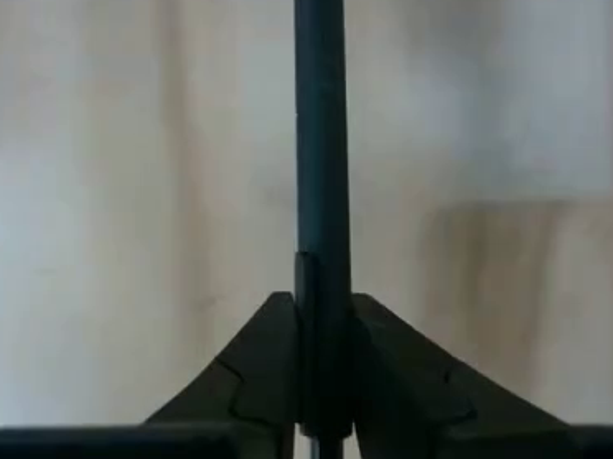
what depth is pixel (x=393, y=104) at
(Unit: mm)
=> I'd say 128 mm.
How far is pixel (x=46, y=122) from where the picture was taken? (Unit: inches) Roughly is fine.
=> Pixel (x=46, y=122) sits about 6 in away.
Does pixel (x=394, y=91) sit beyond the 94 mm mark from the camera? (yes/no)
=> yes
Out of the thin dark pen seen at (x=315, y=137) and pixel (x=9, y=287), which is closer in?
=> The thin dark pen seen at (x=315, y=137) is nearer.
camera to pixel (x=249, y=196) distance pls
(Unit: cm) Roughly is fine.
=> Looks like 13 cm.
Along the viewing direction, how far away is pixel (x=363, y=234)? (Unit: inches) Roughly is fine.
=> The camera is 5 in from pixel (x=363, y=234).
